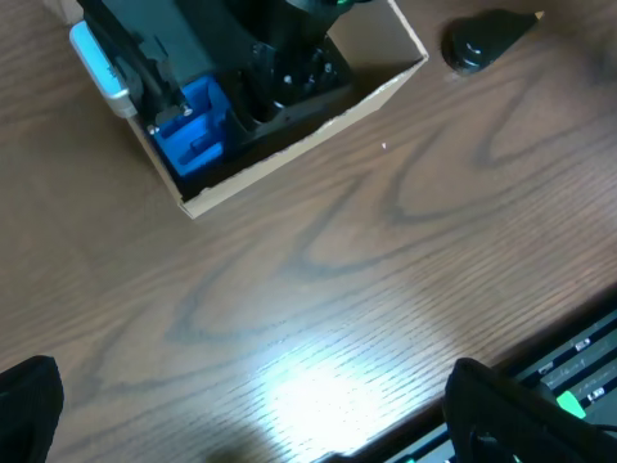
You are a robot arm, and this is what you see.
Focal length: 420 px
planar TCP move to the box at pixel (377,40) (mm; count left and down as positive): [-95, -64]
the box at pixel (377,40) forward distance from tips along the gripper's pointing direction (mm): 269
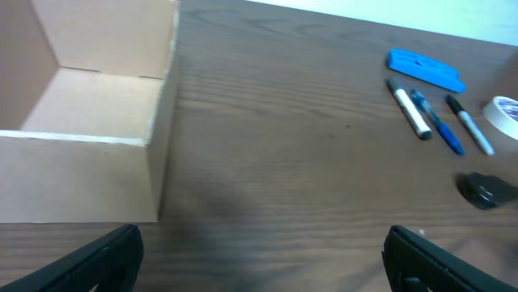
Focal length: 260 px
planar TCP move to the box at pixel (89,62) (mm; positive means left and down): [196, -28]
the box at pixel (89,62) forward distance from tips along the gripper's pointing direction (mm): 238
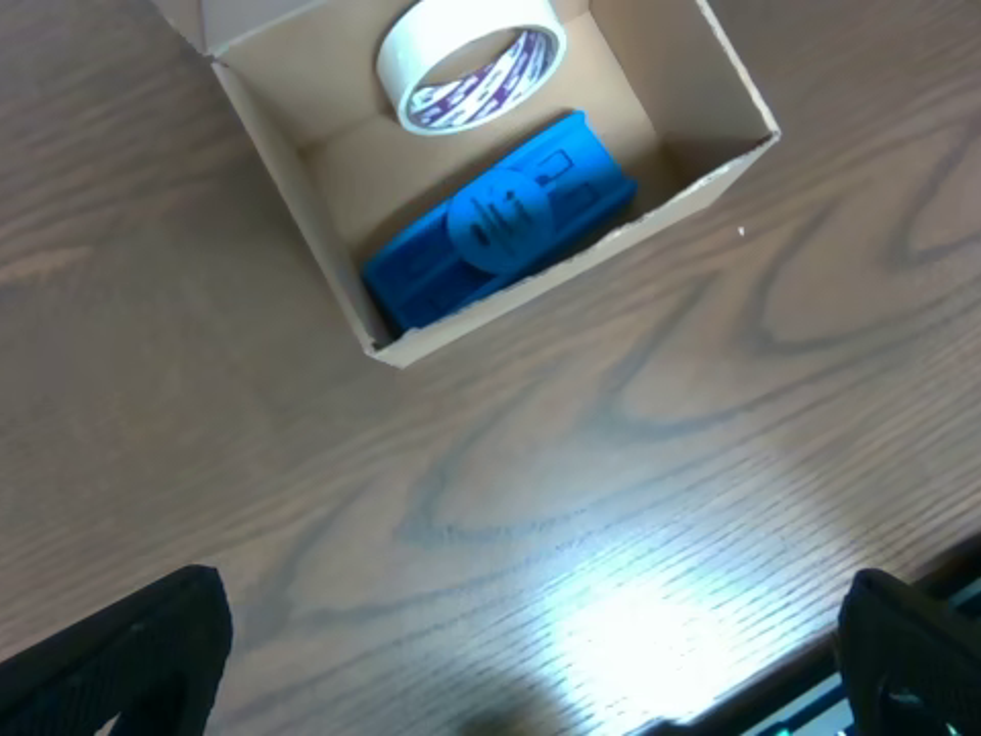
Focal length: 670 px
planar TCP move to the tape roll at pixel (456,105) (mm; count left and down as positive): [36, -45]
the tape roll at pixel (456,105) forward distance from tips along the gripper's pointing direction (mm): 288
